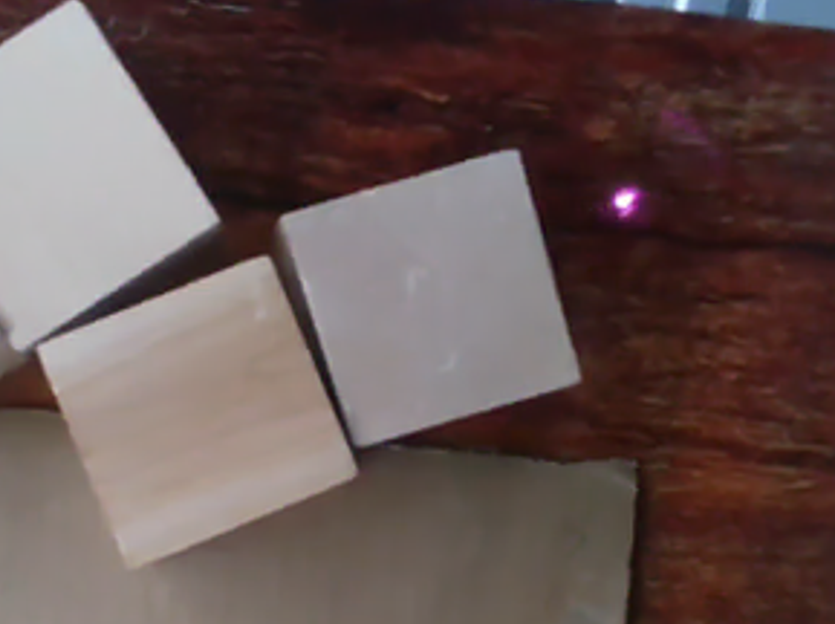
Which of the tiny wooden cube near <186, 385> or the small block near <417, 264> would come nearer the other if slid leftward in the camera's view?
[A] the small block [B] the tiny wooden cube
[A]
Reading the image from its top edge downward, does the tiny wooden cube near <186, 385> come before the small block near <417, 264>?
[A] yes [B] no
[B]
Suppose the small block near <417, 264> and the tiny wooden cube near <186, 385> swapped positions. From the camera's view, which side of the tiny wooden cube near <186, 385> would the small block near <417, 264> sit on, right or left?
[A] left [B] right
[A]
